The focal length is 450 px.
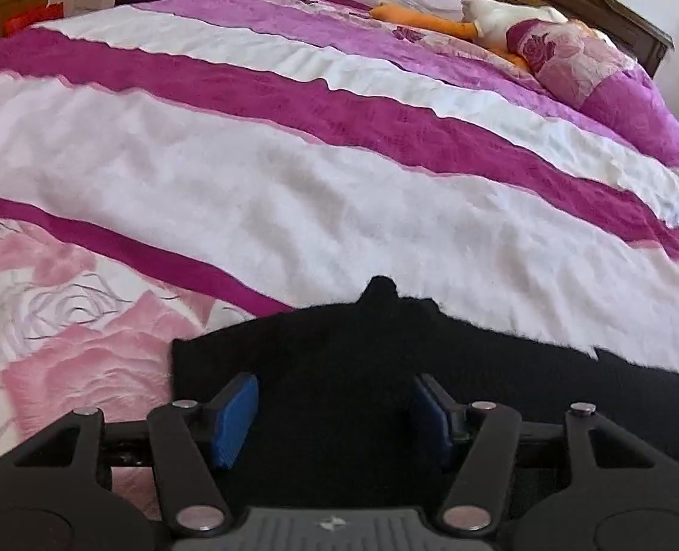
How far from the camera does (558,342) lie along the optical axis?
0.794ft

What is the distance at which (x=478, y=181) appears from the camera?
35.9 cm

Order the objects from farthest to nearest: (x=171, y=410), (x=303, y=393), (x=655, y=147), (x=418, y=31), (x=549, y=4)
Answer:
1. (x=549, y=4)
2. (x=418, y=31)
3. (x=655, y=147)
4. (x=303, y=393)
5. (x=171, y=410)

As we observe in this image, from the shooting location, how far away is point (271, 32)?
0.772 metres

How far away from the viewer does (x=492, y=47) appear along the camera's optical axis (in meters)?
1.191

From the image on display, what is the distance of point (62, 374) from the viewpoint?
0.470 ft

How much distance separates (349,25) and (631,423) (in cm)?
111.0

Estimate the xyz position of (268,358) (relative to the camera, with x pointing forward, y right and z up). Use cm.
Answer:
(17.5, -2.8, -3.3)

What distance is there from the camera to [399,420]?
160mm

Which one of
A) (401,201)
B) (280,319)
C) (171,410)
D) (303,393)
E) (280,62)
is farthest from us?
(280,62)

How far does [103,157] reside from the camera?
26.1cm

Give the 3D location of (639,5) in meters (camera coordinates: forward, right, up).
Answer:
(1.486, 1.415, 1.275)

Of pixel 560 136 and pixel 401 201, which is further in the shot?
pixel 560 136

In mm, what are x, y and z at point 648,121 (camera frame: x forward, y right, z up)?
(789, 687, 344)

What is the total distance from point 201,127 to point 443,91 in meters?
0.393

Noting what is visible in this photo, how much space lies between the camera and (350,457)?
0.466 feet

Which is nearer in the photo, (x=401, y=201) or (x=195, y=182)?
(x=195, y=182)

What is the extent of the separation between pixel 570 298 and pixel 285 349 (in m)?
0.200

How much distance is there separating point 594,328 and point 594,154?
44.3cm

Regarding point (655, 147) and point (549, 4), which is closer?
point (655, 147)

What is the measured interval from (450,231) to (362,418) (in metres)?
0.171

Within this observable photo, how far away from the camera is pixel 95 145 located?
0.889 feet

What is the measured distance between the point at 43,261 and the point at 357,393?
0.524 feet
